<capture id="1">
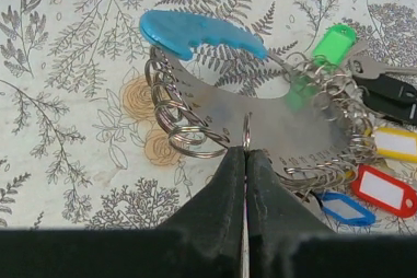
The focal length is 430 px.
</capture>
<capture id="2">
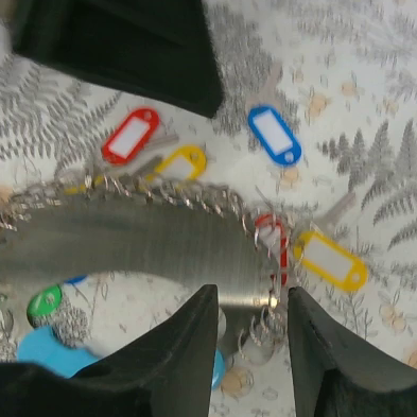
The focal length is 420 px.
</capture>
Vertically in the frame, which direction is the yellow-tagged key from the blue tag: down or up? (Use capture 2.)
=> down
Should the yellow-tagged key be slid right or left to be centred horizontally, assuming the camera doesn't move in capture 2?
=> left
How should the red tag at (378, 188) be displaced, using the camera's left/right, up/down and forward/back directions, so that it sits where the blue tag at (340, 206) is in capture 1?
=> left: 0.027 metres; down: 0.008 metres; back: 0.015 metres
